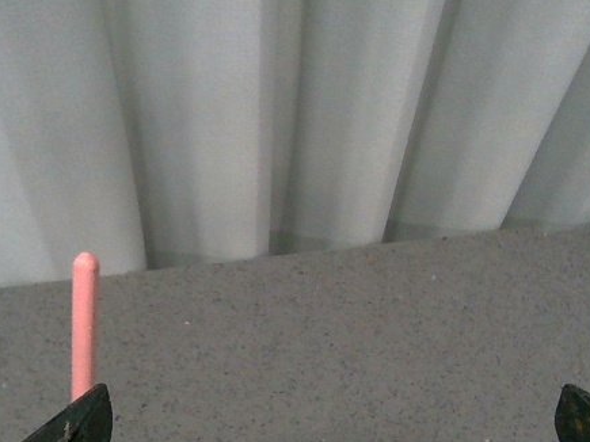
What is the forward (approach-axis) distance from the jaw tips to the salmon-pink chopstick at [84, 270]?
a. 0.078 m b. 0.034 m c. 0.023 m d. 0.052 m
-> a
